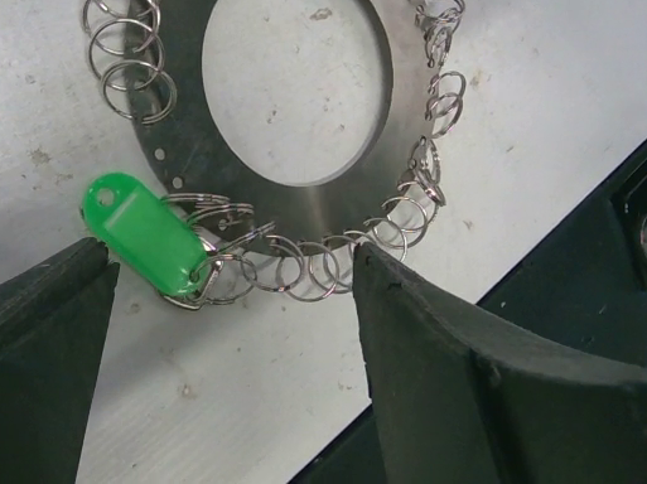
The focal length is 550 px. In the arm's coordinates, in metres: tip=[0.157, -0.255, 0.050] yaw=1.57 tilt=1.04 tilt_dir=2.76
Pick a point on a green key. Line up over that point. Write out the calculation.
Green key: at (130, 219)
Spot straight below the gripper: (176, 243)
Offset right in the picture ≈ -0.015 m
Offset up in the picture ≈ 0.007 m
Picture right, in the arm's axes = (cos(yaw), sin(yaw)) = (cos(1.57), sin(1.57)) = (0.001, 1.000)
Picture up, in the arm's axes = (-sin(yaw), cos(yaw)) = (-1.000, 0.001)
Move = offset right * picture right + offset up * picture up = -0.015 * (0.001, 1.000) + 0.007 * (-1.000, 0.001) = (-0.007, -0.015) m
Goal = tip + move = (0.157, -0.255) + (-0.007, -0.015) = (0.150, -0.270) m
Length of the move = sqrt((-0.007)^2 + (-0.015)^2) = 0.017 m
Lined up already (within 0.02 m)? 0.017 < 0.02, so yes
